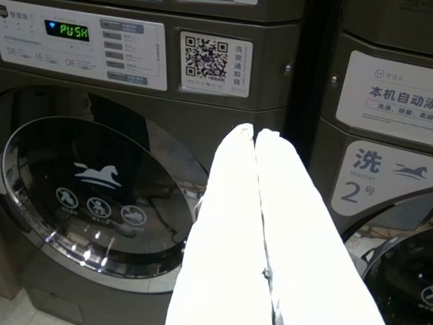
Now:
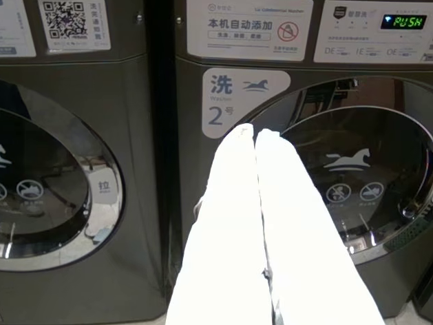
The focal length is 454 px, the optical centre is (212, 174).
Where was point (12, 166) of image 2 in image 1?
[121, 189]
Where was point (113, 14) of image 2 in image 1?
[259, 61]
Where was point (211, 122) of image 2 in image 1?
[344, 198]
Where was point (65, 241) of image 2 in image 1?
[159, 272]
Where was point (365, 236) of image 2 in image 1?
out of view
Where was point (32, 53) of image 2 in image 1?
[163, 86]
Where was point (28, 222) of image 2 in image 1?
[126, 241]
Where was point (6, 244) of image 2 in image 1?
[102, 258]
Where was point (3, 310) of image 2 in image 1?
[87, 314]
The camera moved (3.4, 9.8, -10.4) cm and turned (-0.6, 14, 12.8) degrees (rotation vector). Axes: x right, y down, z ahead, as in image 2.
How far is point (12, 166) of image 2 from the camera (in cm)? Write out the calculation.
Match in image 1: (121, 189)
Lens distortion: small
With the camera's turn undone = (121, 189) rotated by (0.6, -14, -12.8) degrees = (4, 220)
Parallax in y = 220 − 166 = 54 px
Pixels from centre = 220 − 174 = 46 px
Depth = (focal length × move down − pixels from centre × move ahead) ÷ parallax = (454 × 9.8 − 46 × (-10.4)) ÷ 54 = (4449.2 − (-478.4)) ÷ 54 = 4927.6 ÷ 54 = 91.3 cm
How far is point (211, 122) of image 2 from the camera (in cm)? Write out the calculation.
Match in image 1: (344, 198)
Lens distortion: small
With the camera's turn undone = (344, 198) rotated by (0.6, -14, -12.8) degrees = (232, 176)
Parallax in y = 176 − 122 = 54 px
Pixels from centre = 176 − 174 = 2 px
Depth = (focal length × move down − pixels from centre × move ahead) ÷ parallax = (454 × 9.8 − 2 × (-10.4)) ÷ 54 = (4449.2 − (-20.8)) ÷ 54 = 4470 ÷ 54 = 82.8 cm
